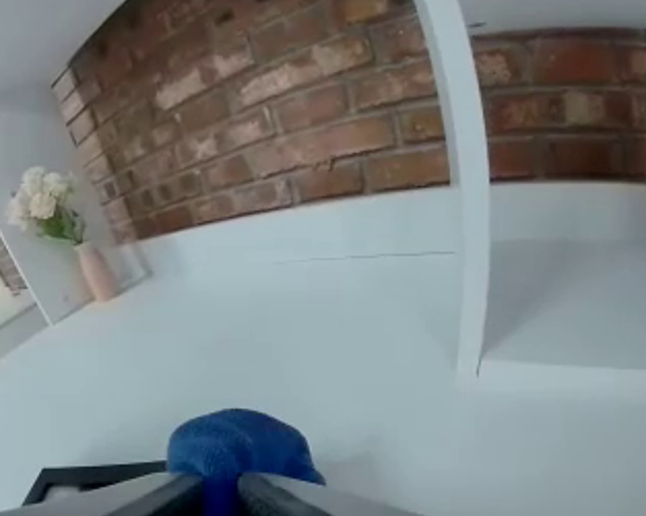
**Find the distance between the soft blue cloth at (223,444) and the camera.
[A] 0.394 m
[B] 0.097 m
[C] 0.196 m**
B

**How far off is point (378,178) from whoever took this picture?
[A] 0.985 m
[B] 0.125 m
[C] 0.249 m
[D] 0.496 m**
D

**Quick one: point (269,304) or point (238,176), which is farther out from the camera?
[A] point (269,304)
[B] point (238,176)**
B

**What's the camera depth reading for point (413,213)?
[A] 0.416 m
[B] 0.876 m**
A

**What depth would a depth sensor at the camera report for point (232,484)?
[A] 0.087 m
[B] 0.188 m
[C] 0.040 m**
A

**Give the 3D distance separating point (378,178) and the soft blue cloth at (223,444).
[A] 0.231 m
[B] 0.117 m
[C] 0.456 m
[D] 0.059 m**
C

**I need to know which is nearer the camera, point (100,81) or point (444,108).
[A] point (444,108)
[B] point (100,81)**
A

